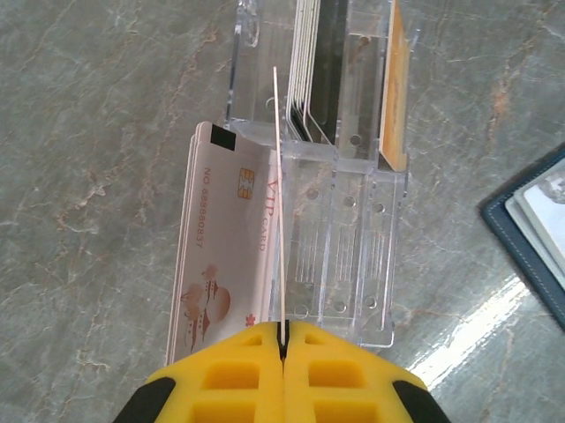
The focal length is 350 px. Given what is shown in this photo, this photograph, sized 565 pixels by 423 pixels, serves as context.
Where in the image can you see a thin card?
[278, 203]

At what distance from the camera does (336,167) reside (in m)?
0.215

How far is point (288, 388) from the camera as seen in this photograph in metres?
0.060

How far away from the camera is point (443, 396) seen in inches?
8.81

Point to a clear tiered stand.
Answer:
[353, 264]

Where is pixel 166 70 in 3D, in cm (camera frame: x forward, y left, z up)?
(22.9, 7.4, 9.4)

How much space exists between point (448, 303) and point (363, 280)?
5.9 centimetres

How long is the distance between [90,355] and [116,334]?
21 mm

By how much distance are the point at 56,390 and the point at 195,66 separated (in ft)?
0.745

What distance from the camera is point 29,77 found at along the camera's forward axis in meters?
0.227

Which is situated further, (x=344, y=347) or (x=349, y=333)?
(x=349, y=333)

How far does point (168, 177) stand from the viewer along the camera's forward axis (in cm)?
22.6

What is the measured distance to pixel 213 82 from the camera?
0.229 metres

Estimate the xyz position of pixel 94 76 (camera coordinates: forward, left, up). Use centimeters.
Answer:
(22.8, 12.1, 9.0)

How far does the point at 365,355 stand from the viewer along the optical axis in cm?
7.2

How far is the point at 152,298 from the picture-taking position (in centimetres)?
22.2

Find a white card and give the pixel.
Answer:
[225, 264]

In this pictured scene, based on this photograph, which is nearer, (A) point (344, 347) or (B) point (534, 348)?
(A) point (344, 347)

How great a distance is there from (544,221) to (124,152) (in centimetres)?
27.5
